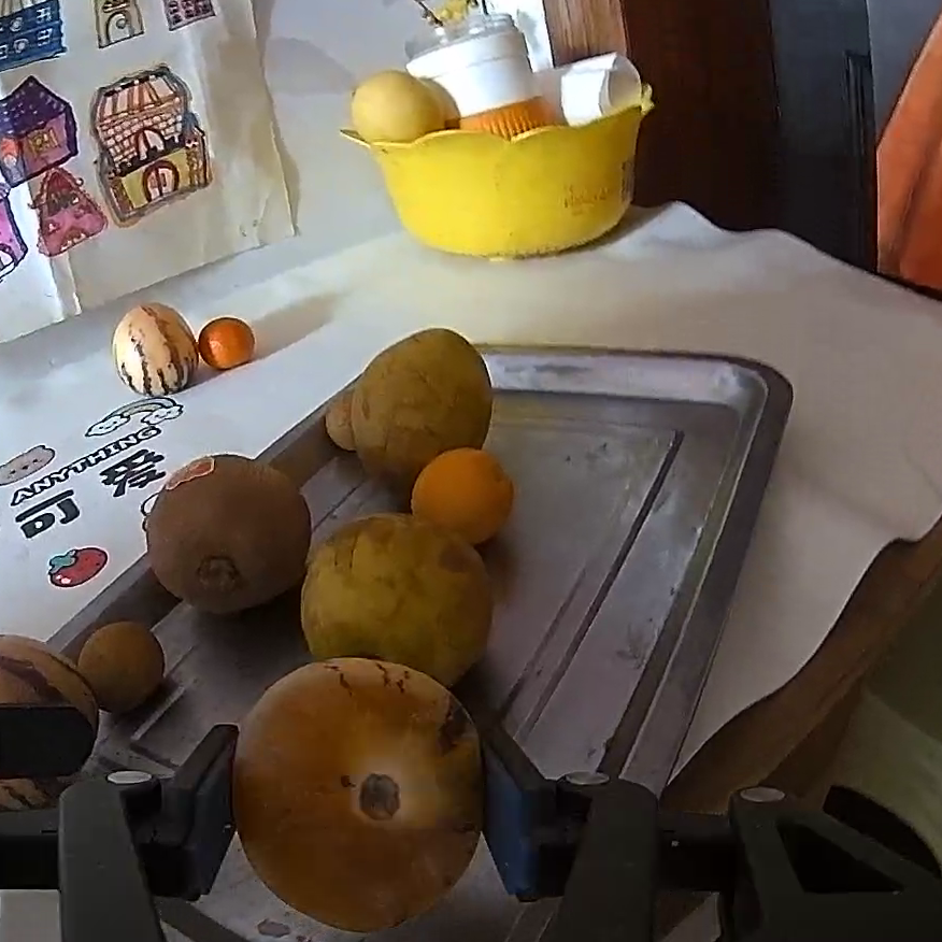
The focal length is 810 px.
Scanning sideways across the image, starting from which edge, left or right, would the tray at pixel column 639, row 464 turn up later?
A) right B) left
B
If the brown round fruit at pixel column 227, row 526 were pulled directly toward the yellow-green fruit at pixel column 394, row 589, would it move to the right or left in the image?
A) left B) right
B
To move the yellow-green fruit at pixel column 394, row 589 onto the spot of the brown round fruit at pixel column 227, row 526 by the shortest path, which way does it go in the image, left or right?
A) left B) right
A
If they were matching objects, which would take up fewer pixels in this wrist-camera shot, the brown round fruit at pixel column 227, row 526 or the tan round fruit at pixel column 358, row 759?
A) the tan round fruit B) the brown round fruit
B
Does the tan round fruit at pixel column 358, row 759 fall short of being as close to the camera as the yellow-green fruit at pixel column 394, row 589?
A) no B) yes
A
